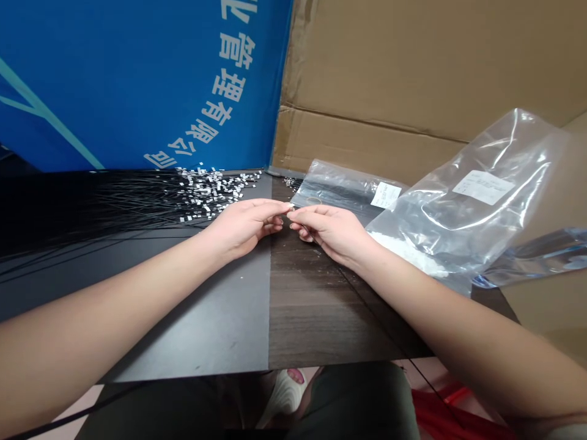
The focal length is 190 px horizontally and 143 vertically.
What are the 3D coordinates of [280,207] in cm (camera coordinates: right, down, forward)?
(-1.8, -2.3, 26.8)

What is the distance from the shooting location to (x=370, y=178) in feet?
1.372

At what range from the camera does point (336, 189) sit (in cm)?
41.7

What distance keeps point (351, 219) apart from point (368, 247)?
2.13 inches

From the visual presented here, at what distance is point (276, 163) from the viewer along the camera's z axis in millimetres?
437

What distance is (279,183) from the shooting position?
46.3 cm

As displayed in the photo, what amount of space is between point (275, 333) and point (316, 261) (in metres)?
0.134

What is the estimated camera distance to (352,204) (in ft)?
1.360

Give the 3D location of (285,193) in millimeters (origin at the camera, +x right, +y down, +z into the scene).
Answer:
(-18, -76, 430)

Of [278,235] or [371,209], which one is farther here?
[371,209]

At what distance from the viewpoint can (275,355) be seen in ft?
0.681

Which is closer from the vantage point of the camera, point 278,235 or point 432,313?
point 432,313

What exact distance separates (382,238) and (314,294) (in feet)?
0.610

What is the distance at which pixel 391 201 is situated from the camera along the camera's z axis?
0.408 m

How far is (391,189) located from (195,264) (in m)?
0.408

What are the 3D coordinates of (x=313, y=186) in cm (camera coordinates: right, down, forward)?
(4.3, -9.5, 42.1)

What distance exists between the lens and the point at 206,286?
25.0cm

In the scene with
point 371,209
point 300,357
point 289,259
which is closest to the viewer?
point 300,357

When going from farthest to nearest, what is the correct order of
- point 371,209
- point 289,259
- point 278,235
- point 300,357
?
point 371,209
point 278,235
point 289,259
point 300,357

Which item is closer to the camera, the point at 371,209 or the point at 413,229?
the point at 413,229

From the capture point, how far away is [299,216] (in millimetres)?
267

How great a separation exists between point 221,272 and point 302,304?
0.406 feet

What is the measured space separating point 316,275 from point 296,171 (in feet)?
1.020
